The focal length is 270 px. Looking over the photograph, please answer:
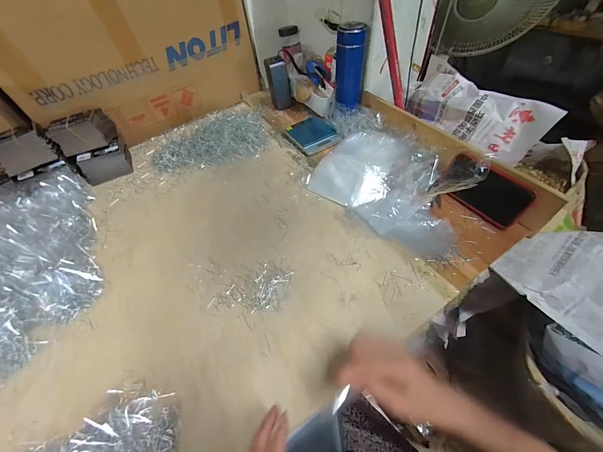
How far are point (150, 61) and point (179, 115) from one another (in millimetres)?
155

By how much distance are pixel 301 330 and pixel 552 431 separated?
41.9 centimetres

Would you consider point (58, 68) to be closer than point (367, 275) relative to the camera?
No

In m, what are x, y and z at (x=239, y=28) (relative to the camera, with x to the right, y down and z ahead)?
(-0.166, -0.531, 0.720)

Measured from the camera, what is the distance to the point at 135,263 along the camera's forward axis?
50.4cm

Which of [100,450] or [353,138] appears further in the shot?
[353,138]

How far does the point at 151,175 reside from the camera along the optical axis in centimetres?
65.2

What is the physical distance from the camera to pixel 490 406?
0.576 metres

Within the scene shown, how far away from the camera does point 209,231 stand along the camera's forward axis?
1.778 ft

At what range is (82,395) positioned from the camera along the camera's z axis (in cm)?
38.0

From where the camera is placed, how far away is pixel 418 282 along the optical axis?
44.2 centimetres

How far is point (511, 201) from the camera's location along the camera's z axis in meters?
0.605

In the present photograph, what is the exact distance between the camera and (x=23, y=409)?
375 millimetres

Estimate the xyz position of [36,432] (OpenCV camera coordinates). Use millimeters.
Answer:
(-355, 276, 359)

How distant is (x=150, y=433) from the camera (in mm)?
338

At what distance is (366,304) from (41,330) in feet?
1.716

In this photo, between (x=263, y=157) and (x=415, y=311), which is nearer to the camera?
(x=415, y=311)

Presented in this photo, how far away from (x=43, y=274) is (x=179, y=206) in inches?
9.87

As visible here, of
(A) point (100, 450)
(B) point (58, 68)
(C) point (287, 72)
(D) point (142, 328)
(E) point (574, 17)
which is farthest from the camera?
(E) point (574, 17)

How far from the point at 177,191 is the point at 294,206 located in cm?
27.7

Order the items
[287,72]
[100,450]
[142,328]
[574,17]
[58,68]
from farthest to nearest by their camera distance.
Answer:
[574,17]
[287,72]
[58,68]
[142,328]
[100,450]

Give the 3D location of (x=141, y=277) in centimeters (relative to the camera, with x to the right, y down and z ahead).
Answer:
(-28.8, 9.3, 48.5)

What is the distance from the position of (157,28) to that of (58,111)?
0.976 ft
